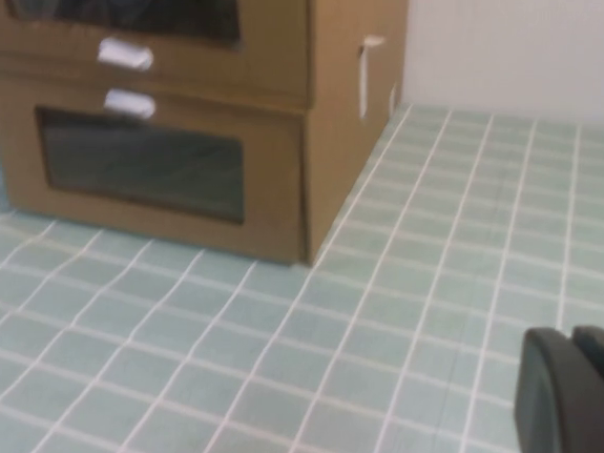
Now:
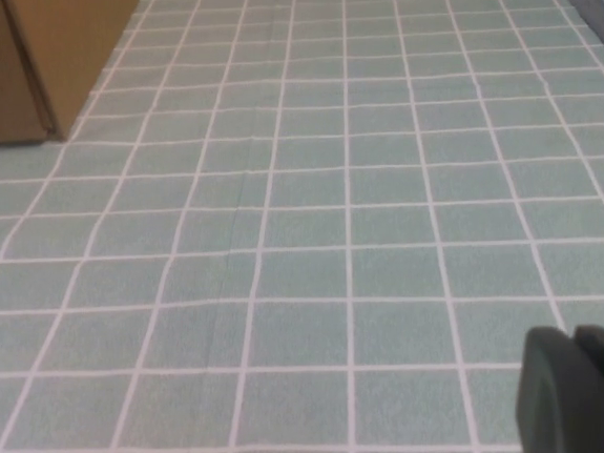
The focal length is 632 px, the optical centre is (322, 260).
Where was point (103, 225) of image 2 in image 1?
[333, 365]
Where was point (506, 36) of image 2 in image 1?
out of view
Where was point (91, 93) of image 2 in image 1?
[336, 220]
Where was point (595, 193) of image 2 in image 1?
out of view
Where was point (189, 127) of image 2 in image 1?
[414, 280]
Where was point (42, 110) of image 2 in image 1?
[302, 241]
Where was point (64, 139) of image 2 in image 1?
[310, 264]
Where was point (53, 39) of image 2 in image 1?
[325, 185]
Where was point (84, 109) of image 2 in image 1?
[329, 236]
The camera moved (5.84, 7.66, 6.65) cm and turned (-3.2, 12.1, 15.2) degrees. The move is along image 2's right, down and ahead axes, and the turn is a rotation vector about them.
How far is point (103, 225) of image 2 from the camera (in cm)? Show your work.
Match in image 1: (333, 365)
Lens distortion: small
Corrected for the turn = (333, 365) rotated by (3.2, -12.1, -15.2) degrees = (223, 342)
Parallax in x = 223 - 103 = 120 px
Pixels from centre = 223 - 322 = -99 px
Depth = (focal length · move right - pixels from centre · move ahead) / parallax = (632 · 5.84 - (-99) · 6.65) / 120 = (3690.88 - (-658.35)) / 120 = 4349.23 / 120 = 36.2 cm
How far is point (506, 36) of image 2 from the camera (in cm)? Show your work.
Match in image 1: out of view, so can't triangulate
Estimated depth ≈ 54.1 cm
